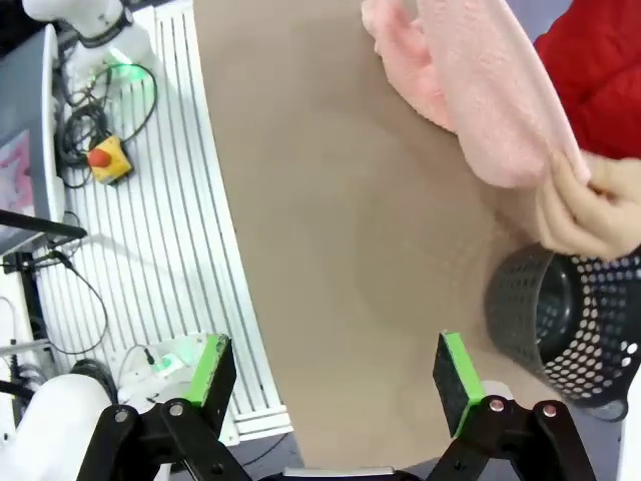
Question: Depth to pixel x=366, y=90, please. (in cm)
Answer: 57 cm

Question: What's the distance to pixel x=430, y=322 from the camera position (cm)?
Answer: 55 cm

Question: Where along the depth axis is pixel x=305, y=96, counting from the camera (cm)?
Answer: 57 cm

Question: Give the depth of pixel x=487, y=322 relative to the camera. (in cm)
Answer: 54 cm

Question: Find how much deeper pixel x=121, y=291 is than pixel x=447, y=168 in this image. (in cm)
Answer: 12 cm

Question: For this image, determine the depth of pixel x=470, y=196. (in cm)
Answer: 56 cm

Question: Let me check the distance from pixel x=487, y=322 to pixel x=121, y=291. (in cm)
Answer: 71 cm

